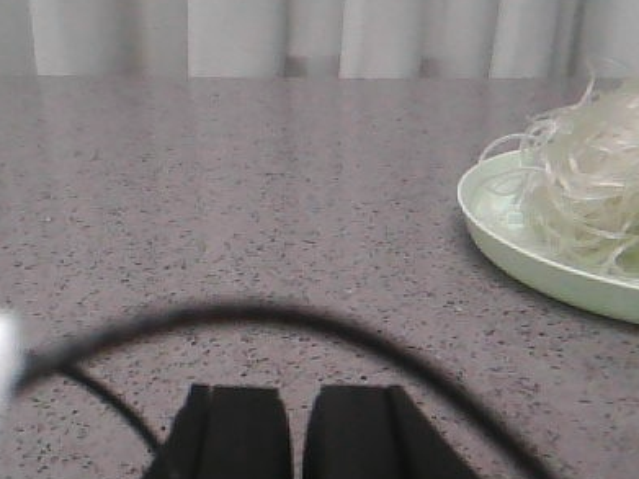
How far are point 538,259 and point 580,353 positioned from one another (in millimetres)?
42

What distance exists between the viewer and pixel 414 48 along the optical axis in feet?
2.317

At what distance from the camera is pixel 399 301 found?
324 millimetres

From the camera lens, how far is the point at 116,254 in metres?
0.362

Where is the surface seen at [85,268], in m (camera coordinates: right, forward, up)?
(-0.102, 0.348, -0.013)

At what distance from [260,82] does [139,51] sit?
12.6cm

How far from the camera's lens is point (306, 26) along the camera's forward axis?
2.367 feet

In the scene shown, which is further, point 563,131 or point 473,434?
point 563,131

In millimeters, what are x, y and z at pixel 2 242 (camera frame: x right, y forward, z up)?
(-148, 372, -2)

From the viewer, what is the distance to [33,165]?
1.548 feet

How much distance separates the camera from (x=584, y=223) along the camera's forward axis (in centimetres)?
32.2

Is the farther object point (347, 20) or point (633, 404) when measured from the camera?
point (347, 20)

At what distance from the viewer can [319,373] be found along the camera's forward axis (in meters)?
0.275

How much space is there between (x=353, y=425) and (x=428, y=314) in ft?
0.694

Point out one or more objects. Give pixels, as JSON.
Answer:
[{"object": "dark cable", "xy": [268, 317]}]

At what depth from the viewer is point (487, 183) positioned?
414 mm

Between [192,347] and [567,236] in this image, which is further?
[567,236]

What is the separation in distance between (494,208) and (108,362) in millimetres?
209
